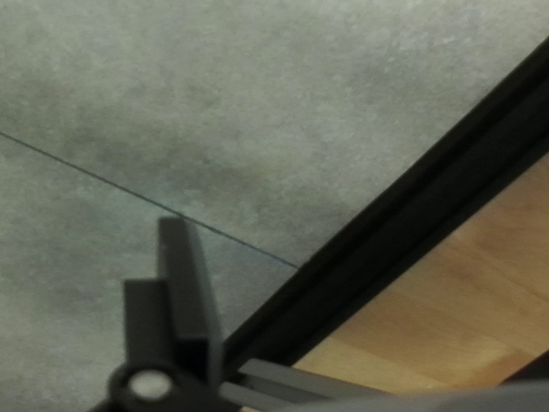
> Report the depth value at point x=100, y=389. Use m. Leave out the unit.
0.331
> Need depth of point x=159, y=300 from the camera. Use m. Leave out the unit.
0.129
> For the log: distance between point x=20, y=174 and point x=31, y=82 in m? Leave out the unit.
0.037
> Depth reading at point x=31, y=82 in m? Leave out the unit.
0.223
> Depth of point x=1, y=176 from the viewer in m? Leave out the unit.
0.242
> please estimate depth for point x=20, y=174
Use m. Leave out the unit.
0.244
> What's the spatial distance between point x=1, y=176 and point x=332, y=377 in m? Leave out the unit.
0.188
